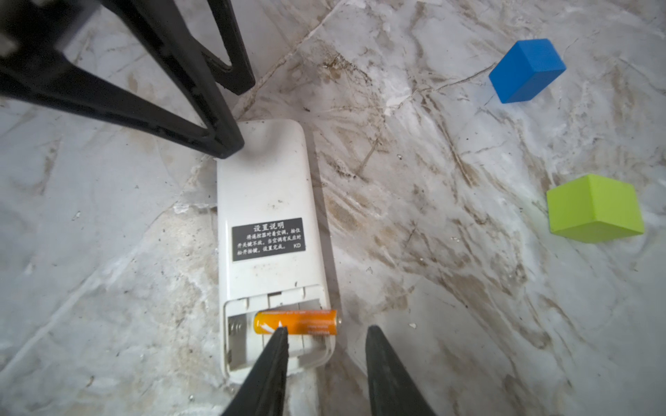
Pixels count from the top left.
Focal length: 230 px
Suppose the green cube at pixel x=593, y=205 and a cup placed at the exact middle of the image trade positions. Which way does the green cube at pixel x=593, y=205 travel, right or left? Left
To widen the gap between the blue cube at pixel x=530, y=65 and the battery at pixel x=304, y=322 by moving only the battery at pixel x=304, y=322, should it be shoved right or left in the image? Left
Would the green cube at pixel x=593, y=205 survive a crop that discards the left half of the image? Yes
From the camera's view, which side of the battery at pixel x=304, y=322 should you push, right or left, to slide it away from the blue cube at pixel x=530, y=65? Right
If the photo were rotated 90 degrees clockwise, which would be further right: the green cube at pixel x=593, y=205 or the battery at pixel x=304, y=322? The green cube
